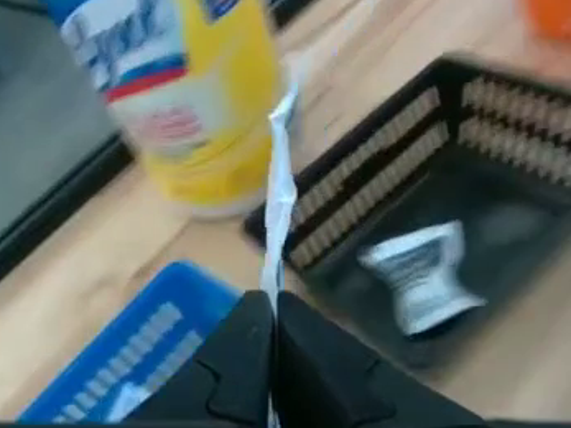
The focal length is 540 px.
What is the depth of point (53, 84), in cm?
261.1
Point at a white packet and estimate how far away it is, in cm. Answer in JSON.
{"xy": [413, 260], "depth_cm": 27.4}
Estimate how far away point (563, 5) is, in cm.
32.7
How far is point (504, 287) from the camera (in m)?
0.254
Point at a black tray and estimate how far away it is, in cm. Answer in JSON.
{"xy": [461, 153], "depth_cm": 31.3}
